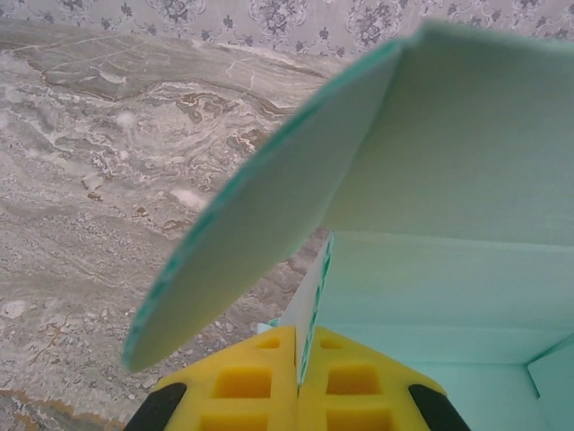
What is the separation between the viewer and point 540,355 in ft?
0.58

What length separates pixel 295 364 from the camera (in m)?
0.07

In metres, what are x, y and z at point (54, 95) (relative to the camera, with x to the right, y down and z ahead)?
(-0.206, -0.104, 0.302)

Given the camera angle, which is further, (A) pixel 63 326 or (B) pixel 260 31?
(B) pixel 260 31

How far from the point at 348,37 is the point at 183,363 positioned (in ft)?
1.34

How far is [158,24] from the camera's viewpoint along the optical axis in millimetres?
415

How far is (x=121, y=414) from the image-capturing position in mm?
155

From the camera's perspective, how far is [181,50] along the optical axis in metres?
0.39

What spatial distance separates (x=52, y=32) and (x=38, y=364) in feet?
1.21

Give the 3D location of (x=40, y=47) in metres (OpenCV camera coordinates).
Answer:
(-0.254, -0.171, 0.353)

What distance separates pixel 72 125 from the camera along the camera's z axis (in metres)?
0.28

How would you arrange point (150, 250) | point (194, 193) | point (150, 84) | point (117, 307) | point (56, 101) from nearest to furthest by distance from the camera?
point (117, 307) < point (150, 250) < point (194, 193) < point (56, 101) < point (150, 84)

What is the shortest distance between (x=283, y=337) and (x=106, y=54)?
15.32 inches

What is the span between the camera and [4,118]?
274 mm

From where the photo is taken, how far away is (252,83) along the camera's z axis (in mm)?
358

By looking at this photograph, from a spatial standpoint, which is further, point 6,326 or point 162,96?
point 162,96

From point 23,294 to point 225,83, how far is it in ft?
0.83

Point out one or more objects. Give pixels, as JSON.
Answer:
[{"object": "paper box", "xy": [448, 162]}]
